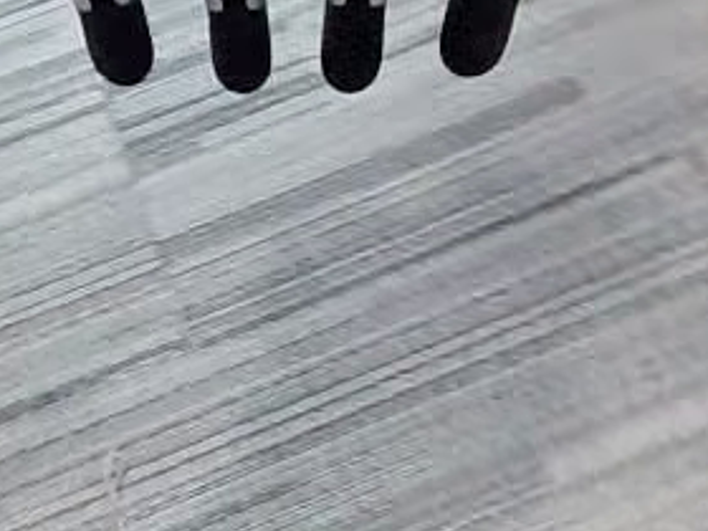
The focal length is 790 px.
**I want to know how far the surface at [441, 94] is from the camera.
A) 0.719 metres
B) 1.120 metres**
A

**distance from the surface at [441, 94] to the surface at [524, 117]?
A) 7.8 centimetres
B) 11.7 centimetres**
A

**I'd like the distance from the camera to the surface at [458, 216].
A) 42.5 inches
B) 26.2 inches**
B

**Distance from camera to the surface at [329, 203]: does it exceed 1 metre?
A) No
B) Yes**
A

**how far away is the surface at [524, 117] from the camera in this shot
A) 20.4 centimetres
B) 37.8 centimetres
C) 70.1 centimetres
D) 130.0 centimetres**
C

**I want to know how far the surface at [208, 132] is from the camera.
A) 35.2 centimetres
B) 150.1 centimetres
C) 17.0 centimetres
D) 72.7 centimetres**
D

